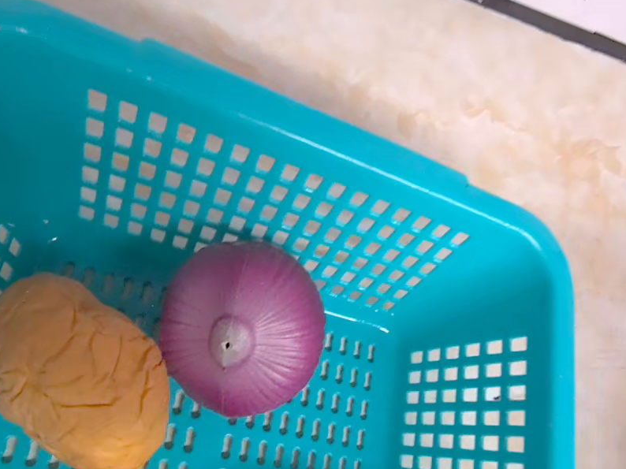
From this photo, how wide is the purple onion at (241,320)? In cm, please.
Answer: around 6.8 cm
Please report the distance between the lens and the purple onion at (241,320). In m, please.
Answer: around 0.216 m
